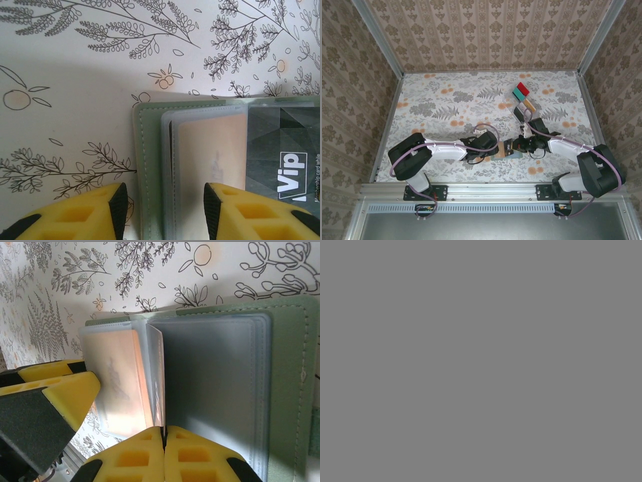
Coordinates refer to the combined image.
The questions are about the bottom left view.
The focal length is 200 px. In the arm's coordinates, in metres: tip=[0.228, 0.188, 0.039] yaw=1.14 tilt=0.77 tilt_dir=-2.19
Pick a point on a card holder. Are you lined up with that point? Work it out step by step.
Card holder: at (295, 367)
Going straight down, the gripper lands at: (188, 418)
Error right in the image ≈ 0.045 m
Error up in the image ≈ 0.039 m
Image right, in the arm's axes = (cos(yaw), sin(yaw)) = (cos(1.14), sin(1.14)) = (0.418, 0.909)
Image up, in the arm's axes = (-sin(yaw), cos(yaw)) = (-0.909, 0.418)
Move = error right × image right + error up × image up = 0.045 × (0.418, 0.909) + 0.039 × (-0.909, 0.418) = (-0.017, 0.057) m
Goal = tip + move = (0.228, 0.188) + (-0.017, 0.057) = (0.211, 0.245) m
Length of the move = √((-0.017)² + 0.057²) = 0.059 m
Lined up (within 0.02 m)? 0.059 ≥ 0.02, so no
